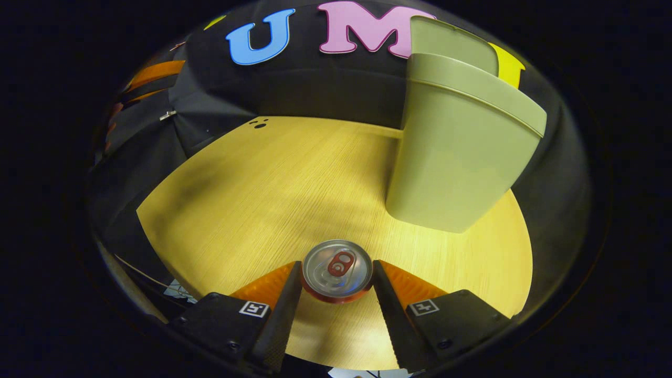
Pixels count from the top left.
1. Checking: how far is pixel (376,316) from pixel (402,234), in cm? Just the number.
15.3
2. Checking: how far is pixel (196,142) from pixel (352,117), in cm? Just the number.
85.4
3. Checking: how far is pixel (314,103) from pixel (353,108), in cm? Just the number.
15.5
4. At what distance from the camera does pixel (344,308) appear, in cm? Just the number.
17.2
5. Does pixel (402,234) lie farther from the camera than pixel (353,108)?
nope
6. How far back from the lens is pixel (352,117), in cm? Just the number.
58.2
7. Is it pixel (314,103) or pixel (196,142) that's farther from the camera?
pixel (196,142)
